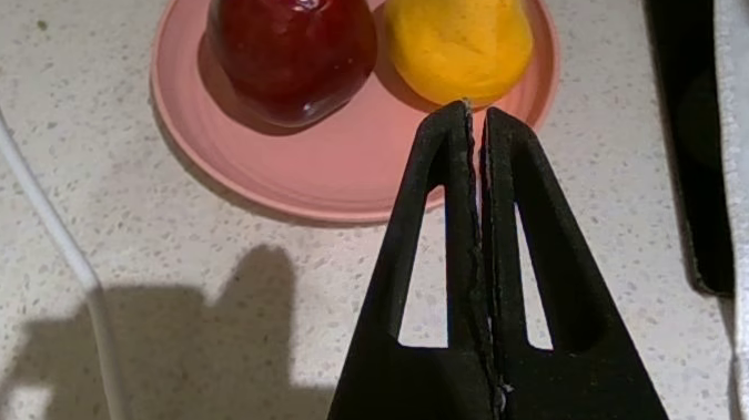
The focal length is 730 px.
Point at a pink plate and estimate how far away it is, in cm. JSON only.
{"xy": [319, 172], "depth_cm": 33.8}
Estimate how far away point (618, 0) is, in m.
0.419
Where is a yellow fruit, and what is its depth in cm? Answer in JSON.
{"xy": [456, 19], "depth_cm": 31.1}
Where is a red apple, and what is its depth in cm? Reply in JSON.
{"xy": [289, 11], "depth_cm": 28.8}
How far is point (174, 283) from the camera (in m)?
0.312
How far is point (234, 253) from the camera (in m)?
0.321
